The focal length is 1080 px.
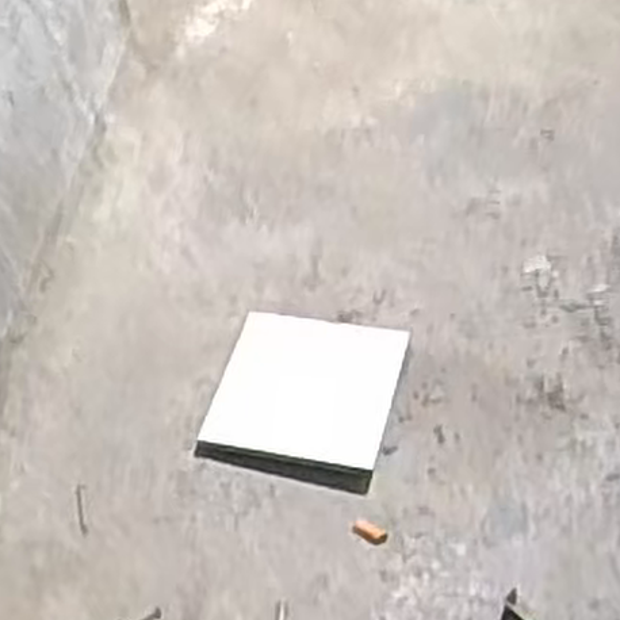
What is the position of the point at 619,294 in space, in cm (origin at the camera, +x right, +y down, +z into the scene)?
(28.6, -1.5, 101.9)

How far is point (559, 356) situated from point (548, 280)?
0.089 m

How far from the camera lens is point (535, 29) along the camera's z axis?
4.382ft

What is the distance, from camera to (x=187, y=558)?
33.98 inches

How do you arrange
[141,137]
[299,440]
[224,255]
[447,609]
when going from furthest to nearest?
[141,137]
[224,255]
[299,440]
[447,609]

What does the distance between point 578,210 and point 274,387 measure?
382 millimetres

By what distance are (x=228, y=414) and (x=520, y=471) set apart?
0.250 m

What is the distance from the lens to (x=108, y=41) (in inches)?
48.32

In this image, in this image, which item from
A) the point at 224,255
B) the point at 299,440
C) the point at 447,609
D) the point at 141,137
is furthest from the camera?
the point at 141,137

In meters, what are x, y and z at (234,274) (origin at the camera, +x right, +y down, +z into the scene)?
(-0.075, -0.036, 1.068)

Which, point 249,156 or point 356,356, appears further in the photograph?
point 249,156

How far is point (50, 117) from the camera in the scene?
3.490 ft

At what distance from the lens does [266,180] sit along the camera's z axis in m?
1.165

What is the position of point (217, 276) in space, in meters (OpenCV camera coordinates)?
(-0.092, -0.033, 1.066)

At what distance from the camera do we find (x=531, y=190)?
1.133 meters

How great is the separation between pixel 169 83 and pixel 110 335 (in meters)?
0.393

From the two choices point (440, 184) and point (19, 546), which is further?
point (440, 184)

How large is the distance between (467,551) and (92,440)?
33.3 cm

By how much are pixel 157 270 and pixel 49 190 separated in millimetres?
134

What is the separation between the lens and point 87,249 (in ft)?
3.608

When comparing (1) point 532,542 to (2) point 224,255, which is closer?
(1) point 532,542

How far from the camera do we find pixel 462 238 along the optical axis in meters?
1.081

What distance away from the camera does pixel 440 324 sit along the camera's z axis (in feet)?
3.306
